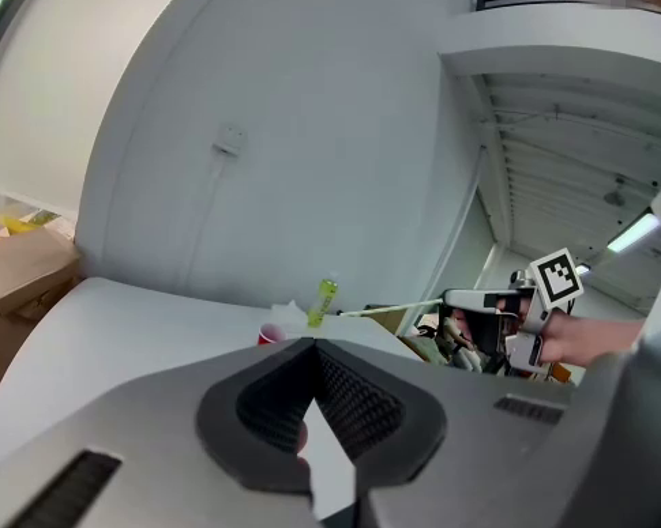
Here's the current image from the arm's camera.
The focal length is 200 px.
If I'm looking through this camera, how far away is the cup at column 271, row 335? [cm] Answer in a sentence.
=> The camera is separated from the cup at column 271, row 335 by 49.7cm.
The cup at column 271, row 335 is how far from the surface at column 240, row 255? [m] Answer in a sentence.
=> The distance separating the surface at column 240, row 255 and the cup at column 271, row 335 is roughly 0.329m.
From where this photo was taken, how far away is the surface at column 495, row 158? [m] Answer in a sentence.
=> The range from the camera to the surface at column 495, row 158 is 1.770m.
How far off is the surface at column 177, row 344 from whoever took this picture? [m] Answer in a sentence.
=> Relative to the camera, the surface at column 177, row 344 sits at a depth of 0.381m.
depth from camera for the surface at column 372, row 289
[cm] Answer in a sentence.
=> The depth of the surface at column 372, row 289 is 130.0cm.
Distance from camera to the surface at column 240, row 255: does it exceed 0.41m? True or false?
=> True.
